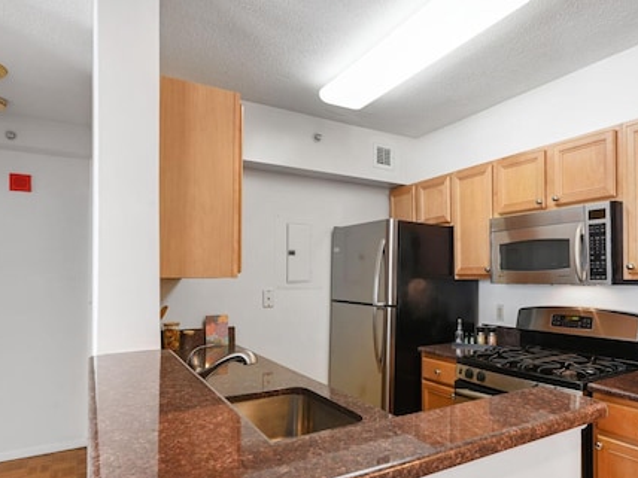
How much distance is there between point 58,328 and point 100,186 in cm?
261

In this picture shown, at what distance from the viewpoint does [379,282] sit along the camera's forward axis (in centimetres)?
294

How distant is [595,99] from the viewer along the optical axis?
2.40m

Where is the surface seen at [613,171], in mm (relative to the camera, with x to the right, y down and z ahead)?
(1471, -334, 2151)

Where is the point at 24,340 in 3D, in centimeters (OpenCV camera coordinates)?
(-219, 77, 356)

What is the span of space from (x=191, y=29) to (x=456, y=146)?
192 cm

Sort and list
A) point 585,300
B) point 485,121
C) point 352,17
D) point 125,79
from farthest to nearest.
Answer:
point 485,121 → point 585,300 → point 352,17 → point 125,79

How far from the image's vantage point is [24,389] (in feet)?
11.6

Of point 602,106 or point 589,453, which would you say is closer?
point 589,453

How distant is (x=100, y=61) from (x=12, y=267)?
2.62 meters

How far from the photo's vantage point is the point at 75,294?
373 cm

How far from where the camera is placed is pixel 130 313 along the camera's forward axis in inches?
62.0

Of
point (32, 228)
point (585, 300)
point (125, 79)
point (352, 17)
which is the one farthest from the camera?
point (32, 228)

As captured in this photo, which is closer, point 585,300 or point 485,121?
point 585,300

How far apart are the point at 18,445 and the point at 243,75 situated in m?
3.17

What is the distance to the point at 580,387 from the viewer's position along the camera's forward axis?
6.07ft

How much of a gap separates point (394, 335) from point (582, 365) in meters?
1.09

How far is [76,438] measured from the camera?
12.0 ft

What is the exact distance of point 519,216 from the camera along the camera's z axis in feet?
8.47

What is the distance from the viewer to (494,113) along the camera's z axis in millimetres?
2989

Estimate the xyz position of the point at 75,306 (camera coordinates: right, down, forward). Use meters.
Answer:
(-1.90, 0.54, 3.73)

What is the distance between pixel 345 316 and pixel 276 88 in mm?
1614

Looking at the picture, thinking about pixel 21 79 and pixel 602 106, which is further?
pixel 21 79
